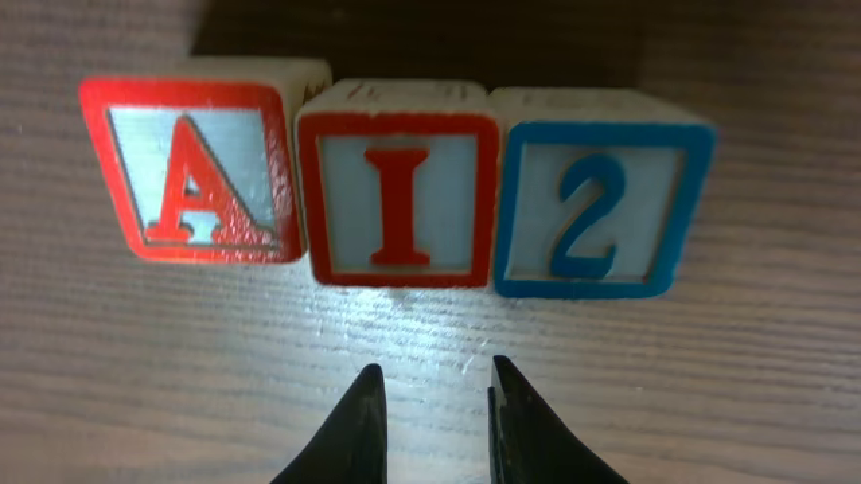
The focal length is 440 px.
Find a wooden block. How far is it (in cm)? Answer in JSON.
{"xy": [398, 136], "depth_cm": 6.0}
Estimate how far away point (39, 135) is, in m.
0.093
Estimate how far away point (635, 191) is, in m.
0.064
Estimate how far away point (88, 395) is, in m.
0.128
